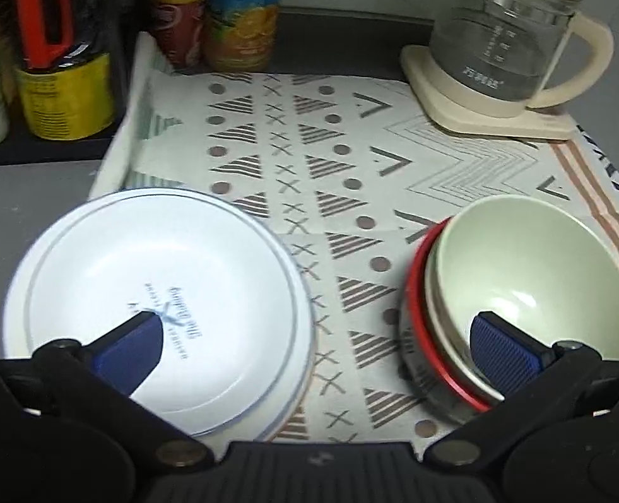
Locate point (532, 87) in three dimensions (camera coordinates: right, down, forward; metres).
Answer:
(0.262, -0.188, 0.482)

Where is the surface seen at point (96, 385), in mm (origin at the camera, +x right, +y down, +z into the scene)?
(-39, 26, 79)

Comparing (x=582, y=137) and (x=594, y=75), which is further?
(x=582, y=137)

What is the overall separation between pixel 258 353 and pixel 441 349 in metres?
0.118

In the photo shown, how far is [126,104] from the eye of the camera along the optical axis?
377mm

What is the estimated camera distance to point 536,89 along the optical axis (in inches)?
19.32

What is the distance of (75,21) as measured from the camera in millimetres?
317

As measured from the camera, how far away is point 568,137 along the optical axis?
0.541 metres

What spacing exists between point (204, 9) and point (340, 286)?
33.7cm

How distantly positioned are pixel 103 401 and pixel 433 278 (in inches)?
8.92

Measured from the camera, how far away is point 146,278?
33.4 cm

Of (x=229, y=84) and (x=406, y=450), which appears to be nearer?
(x=406, y=450)

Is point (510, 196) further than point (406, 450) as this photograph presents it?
Yes

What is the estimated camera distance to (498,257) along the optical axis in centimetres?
33.7

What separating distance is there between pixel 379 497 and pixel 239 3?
1.591ft

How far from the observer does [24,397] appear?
0.085 meters

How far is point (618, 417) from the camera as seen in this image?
62 mm

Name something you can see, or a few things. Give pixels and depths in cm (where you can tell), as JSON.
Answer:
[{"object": "glass kettle", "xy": [507, 47]}, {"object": "cloth", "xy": [386, 161], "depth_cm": 47.1}]
